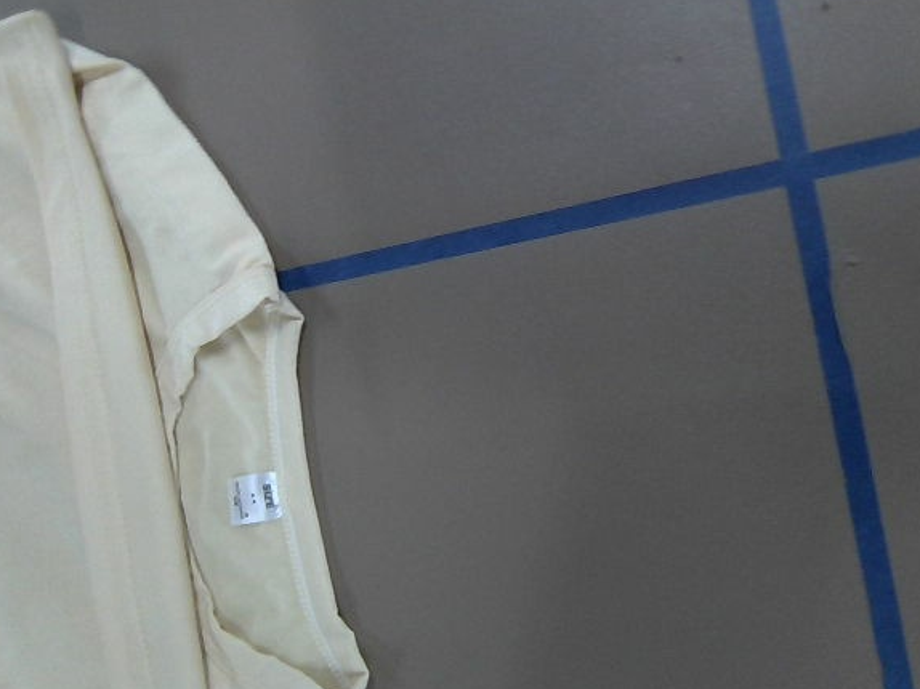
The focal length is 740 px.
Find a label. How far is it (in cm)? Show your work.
Position in the image: (255, 497)
Endpoints: (251, 475), (257, 523)
Size in the image = √((257 - 251)² + (523 - 475)²) = 48 px
Actual size ≈ 2.0 cm
Distance from the camera = focal length × actual size / size in the image = 740 × 2.0 / 48 = 30.8 cm
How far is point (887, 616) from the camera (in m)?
0.260
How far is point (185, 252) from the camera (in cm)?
32.8
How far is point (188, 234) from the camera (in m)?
0.328
